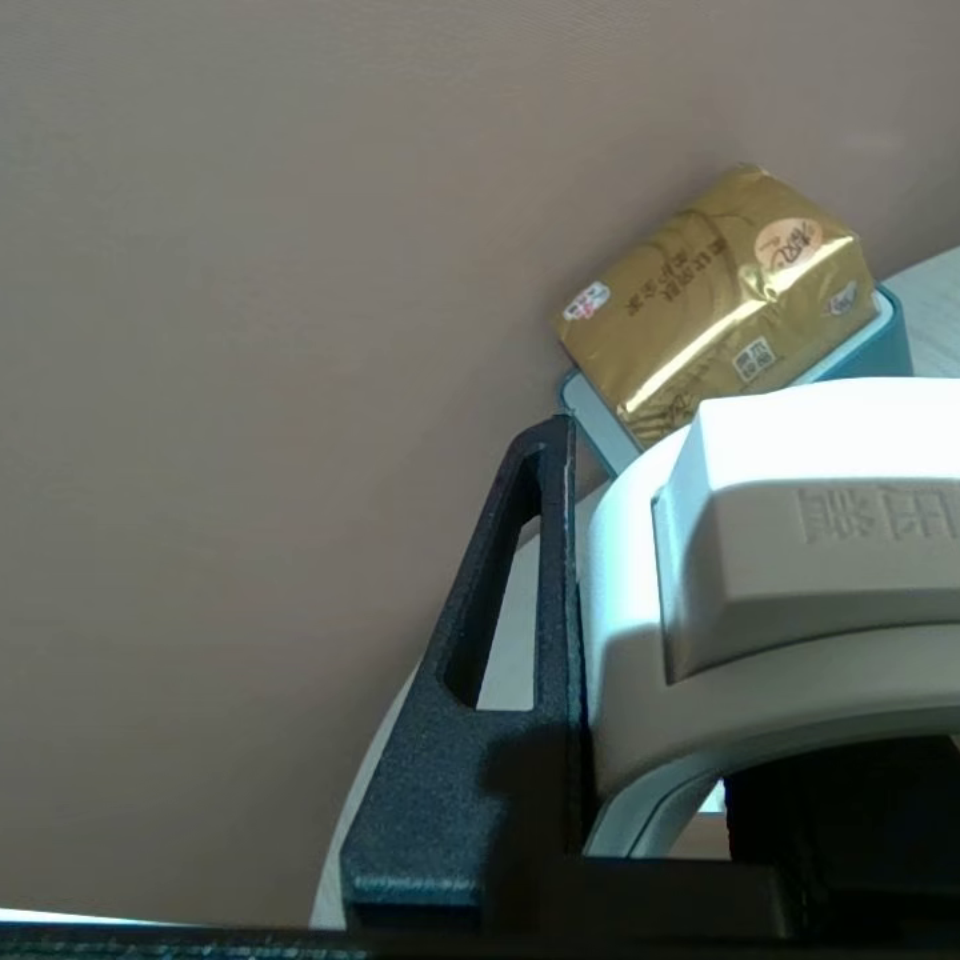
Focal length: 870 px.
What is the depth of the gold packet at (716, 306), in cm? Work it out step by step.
Actual size ≈ 13.7 cm
Edge pixels: (592, 388), (842, 224)
Size in the image = √((842 − 592)² + (388 − 224)²) = 299 px
Depth = focal length × actual size ÷ size in the image = 870 × 13.7 ÷ 299 = 39.9 cm
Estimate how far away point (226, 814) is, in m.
0.668
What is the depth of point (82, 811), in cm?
58.4
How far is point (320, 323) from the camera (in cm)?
42.8
